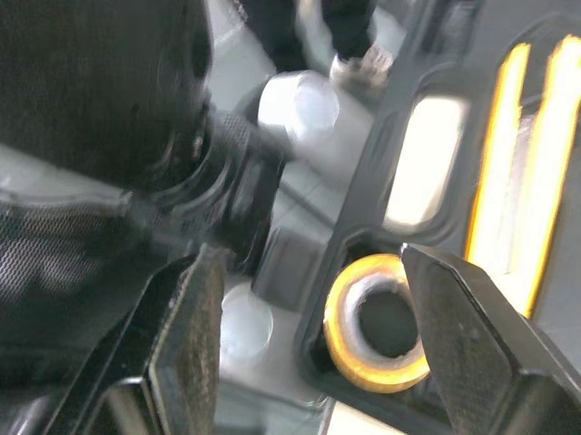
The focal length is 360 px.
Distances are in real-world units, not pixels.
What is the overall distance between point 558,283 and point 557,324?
0.02 m

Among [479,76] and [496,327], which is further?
[479,76]

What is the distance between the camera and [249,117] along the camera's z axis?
36.9 centimetres

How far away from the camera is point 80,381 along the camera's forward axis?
0.189 ft

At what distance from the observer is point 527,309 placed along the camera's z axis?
0.465 feet

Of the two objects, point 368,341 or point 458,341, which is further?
point 368,341

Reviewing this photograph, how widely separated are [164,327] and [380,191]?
13.1 centimetres

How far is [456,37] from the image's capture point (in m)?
0.19

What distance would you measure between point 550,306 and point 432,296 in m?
0.09

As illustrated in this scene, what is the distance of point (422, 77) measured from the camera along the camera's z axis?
0.618ft

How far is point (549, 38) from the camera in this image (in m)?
0.18

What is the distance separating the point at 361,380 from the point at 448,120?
137 millimetres

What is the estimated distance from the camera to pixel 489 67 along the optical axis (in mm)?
184

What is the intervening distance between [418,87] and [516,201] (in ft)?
0.25

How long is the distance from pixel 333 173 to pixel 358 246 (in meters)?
0.26

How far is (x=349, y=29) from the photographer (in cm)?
89.3

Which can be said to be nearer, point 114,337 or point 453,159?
point 114,337

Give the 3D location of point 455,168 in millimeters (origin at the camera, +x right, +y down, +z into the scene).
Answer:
(80, -24, 175)

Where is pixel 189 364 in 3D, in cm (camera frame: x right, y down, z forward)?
(-1.8, 2.7, 6.5)

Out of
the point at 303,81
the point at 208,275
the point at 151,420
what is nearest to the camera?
the point at 151,420

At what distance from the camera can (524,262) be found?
14.8cm

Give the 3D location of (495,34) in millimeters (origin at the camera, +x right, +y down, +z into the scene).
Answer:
(107, -96, 187)

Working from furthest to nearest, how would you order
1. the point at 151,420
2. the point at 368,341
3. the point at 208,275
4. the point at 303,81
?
the point at 303,81
the point at 368,341
the point at 208,275
the point at 151,420
